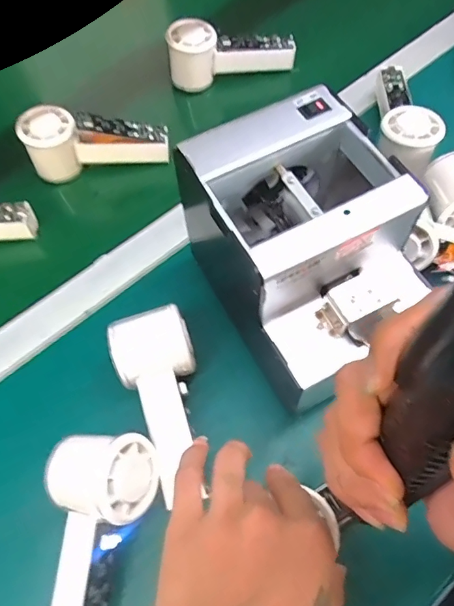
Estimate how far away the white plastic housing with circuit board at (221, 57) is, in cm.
56.6
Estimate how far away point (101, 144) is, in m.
0.47
